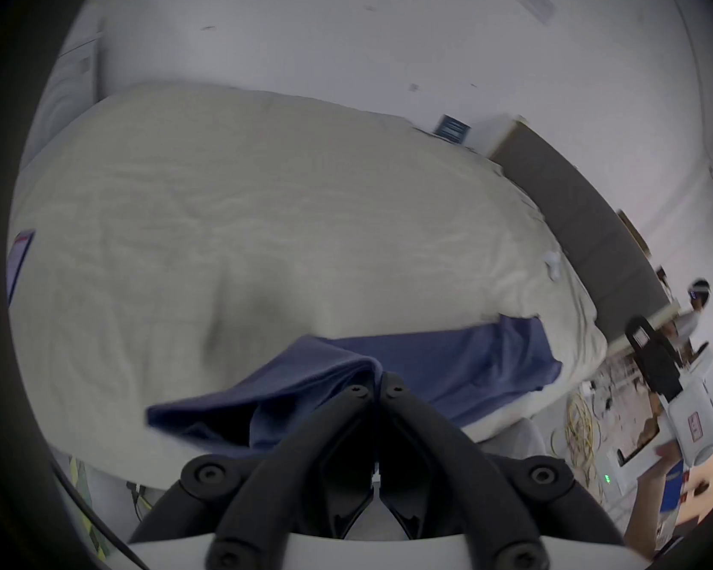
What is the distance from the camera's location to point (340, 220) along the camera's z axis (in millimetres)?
434

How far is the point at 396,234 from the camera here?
0.465 m

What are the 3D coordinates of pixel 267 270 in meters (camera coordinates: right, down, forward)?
(-0.128, -0.020, 0.335)

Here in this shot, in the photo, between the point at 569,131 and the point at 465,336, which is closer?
the point at 465,336

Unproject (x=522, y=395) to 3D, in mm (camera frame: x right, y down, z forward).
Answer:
(315, 223, 366)

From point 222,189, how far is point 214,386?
330 mm

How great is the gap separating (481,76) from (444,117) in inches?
11.91

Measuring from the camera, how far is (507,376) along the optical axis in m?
0.332

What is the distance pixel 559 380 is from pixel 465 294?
1.149 feet

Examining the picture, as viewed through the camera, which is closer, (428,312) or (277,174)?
(428,312)

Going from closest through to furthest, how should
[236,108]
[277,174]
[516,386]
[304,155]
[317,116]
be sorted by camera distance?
[516,386] < [277,174] < [304,155] < [236,108] < [317,116]

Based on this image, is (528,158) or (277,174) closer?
(277,174)

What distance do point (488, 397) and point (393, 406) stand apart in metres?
0.339

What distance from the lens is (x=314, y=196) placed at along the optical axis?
44.4 cm

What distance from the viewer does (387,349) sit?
328mm

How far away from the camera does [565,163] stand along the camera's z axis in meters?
0.660

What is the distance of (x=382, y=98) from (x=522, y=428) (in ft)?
4.168

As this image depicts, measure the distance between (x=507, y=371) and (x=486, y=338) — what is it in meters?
0.067

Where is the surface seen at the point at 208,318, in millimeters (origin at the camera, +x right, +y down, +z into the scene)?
(-187, 44, 272)

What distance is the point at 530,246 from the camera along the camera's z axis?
0.647m

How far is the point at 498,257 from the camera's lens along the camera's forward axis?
55.0 centimetres

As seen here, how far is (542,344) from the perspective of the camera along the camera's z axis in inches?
14.71

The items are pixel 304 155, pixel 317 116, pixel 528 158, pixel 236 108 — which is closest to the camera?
pixel 304 155
